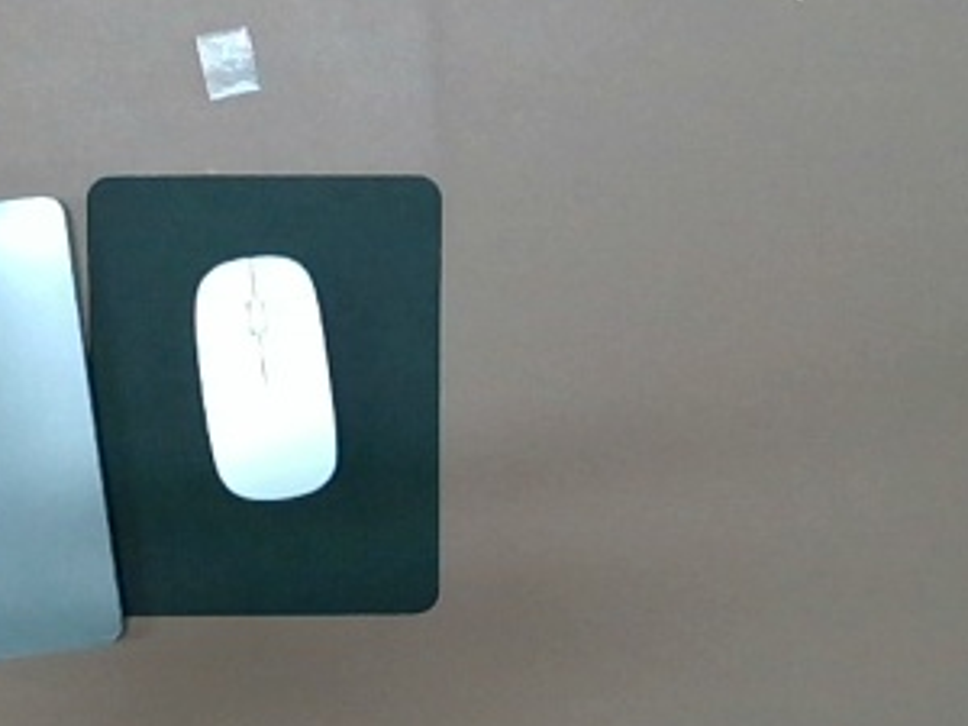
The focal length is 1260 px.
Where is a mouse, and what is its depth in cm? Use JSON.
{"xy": [269, 379], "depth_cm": 55.9}
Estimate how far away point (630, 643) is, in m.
0.60
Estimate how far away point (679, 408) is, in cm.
58.8
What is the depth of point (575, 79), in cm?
57.2
